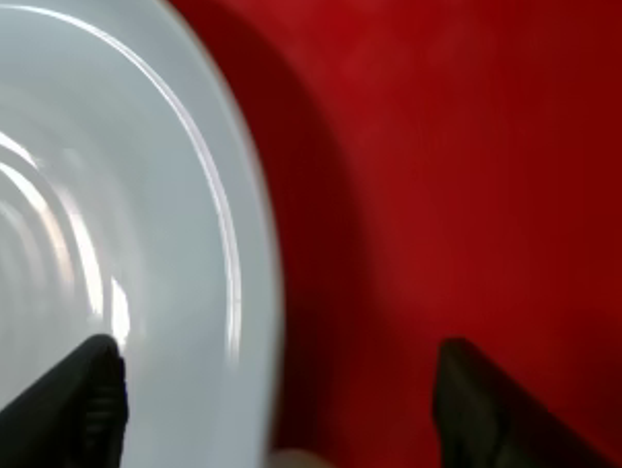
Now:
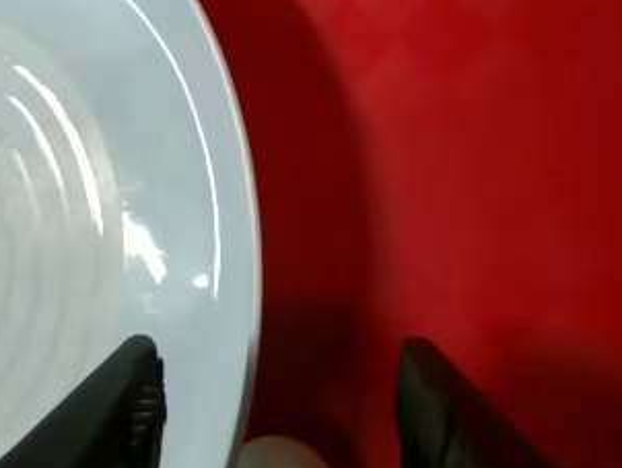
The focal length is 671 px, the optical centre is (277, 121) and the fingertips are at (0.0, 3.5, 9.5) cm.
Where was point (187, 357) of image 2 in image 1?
[201, 377]
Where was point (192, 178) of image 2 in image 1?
[205, 222]
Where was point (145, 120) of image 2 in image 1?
[165, 176]
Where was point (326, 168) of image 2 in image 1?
[326, 212]
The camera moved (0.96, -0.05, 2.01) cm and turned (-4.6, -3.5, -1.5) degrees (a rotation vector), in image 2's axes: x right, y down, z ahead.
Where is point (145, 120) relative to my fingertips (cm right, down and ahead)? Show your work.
In image 1: (165, 176)
Lens distortion: small
Without the rotation = (165, 176) rotated by (4.6, 3.5, 1.5) degrees = (206, 119)
Parallax in x = 206 - 145 = 61 px
Pixels from centre = 206 - 277 = -71 px
Depth = (focal length × move right - pixels from centre × move ahead) / parallax = (671 × 0.96 - (-71) × 2.01) / 61 = (644.16 - (-142.71)) / 61 = 786.87 / 61 = 12.9 cm
Right of the camera = (x - centre x) × depth / focal length = (145 - 277) × 12.9 / 671 = -2.5 cm
Down from the camera = (y - centre y) × depth / focal length = (120 - 121) × 12.9 / 671 = 0.0 cm
Offset = (right, down, depth) - fingertips = (-2.5, 0.0, 12.9) - (0.0, 3.5, 9.5) = (-2.5, -3.5, 3.4) cm
If I closed now, would that point be between the fingertips? no
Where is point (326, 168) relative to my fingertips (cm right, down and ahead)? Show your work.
In image 1: (326, 212)
Lens distortion: small
Without the rotation = (326, 212) rotated by (4.6, 3.5, 1.5) degrees = (365, 160)
Parallax in x = 365 - 326 = 39 px
Pixels from centre = 365 - 277 = 88 px
Depth = (focal length × move right - pixels from centre × move ahead) / parallax = (671 × 0.96 - 88 × 2.01) / 39 = (644.16 - 176.88) / 39 = 467.28 / 39 = 12.0 cm
Right of the camera = (x - centre x) × depth / focal length = (326 - 277) × 12.0 / 671 = 0.9 cm
Down from the camera = (y - centre y) × depth / focal length = (168 - 121) × 12.0 / 671 = 0.8 cm
Offset = (right, down, depth) - fingertips = (0.9, 0.8, 12.0) - (0.0, 3.5, 9.5) = (0.9, -2.7, 2.5) cm
If I closed now, would that point be between the fingertips? no
